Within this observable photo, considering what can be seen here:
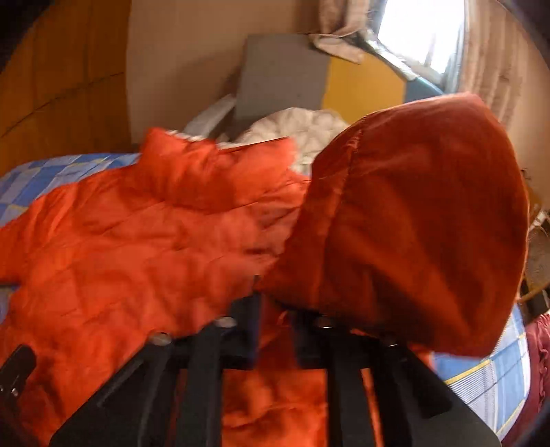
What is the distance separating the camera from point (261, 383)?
11.1 cm

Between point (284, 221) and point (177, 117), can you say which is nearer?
point (284, 221)

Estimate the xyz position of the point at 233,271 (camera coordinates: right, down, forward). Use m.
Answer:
(-0.038, 0.037, 0.186)

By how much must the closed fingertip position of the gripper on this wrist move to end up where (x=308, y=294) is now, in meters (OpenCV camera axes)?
(0.012, -0.011, -0.049)

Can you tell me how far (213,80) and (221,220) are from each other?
3.874ft

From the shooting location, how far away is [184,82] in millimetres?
977

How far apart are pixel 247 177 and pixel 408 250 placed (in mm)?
220

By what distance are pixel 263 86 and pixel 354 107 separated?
15.68 inches

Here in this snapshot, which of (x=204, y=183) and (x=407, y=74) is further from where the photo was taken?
(x=407, y=74)

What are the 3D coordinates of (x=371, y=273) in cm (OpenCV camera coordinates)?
(3.1, 1.4, 6.2)

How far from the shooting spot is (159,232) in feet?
0.659

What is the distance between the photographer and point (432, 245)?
5.1cm

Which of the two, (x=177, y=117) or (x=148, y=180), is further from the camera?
(x=177, y=117)

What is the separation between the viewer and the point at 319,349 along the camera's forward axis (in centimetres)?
6.7

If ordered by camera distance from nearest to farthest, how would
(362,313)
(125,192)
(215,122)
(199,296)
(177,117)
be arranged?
(362,313) → (199,296) → (125,192) → (215,122) → (177,117)

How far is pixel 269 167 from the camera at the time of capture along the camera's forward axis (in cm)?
26.5

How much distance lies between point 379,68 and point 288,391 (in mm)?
1084

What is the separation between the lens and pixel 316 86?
2.386 feet

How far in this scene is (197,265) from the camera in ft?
0.608

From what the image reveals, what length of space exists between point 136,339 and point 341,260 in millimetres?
156

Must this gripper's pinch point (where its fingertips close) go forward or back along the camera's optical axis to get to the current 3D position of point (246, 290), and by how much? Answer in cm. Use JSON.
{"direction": "forward", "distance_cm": 4.4}

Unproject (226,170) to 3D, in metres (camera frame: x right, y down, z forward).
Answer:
(-0.060, -0.073, 0.246)

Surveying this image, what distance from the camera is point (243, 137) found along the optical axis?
607 millimetres

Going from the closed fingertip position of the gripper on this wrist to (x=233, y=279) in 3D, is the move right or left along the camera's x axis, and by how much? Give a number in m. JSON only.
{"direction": "left", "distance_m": 0.038}

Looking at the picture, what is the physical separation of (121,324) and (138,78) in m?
1.589

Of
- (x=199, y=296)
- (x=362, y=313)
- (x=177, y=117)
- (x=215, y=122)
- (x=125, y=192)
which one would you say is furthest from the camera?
(x=177, y=117)

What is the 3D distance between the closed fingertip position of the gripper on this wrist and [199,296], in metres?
0.078
